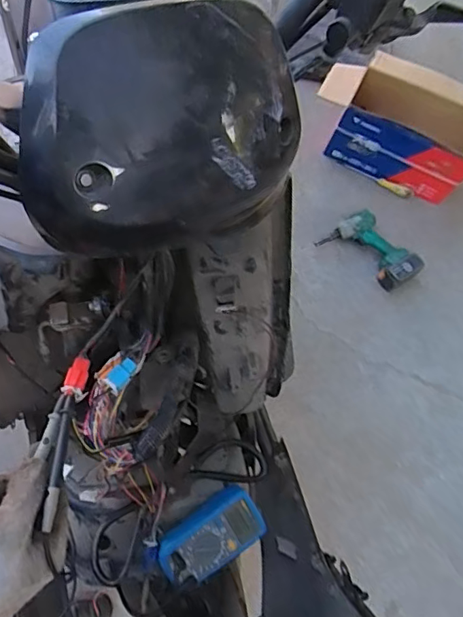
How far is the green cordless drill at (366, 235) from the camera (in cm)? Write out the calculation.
Edge pixels: (339, 222), (405, 282)
Physical size: about 25.2 cm
Apparent size = sqrt((405 - 339)^2 + (282 - 222)^2) = 89 px
Focal length: about 510 px
Distance = focal length * physical size / apparent size = 510 * 25.2 / 89 = 144.4 cm
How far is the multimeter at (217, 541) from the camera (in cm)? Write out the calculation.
Edge pixels: (163, 574), (254, 502)
Physical size: about 14.6 cm
Apparent size = sqrt((254 - 163)^2 + (574 - 502)^2) = 116 px
Distance = focal length * physical size / apparent size = 510 * 14.6 / 116 = 64.2 cm
